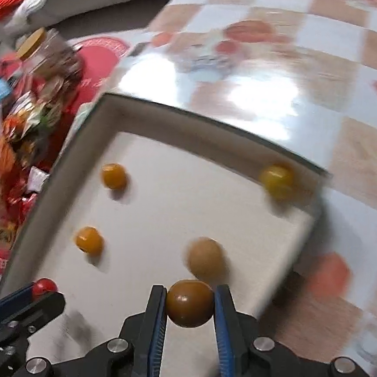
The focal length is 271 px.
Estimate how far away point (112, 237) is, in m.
0.216
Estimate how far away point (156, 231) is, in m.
0.203
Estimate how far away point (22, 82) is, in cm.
64.8
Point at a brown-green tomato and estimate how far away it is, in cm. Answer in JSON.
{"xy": [189, 302], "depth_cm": 10.9}
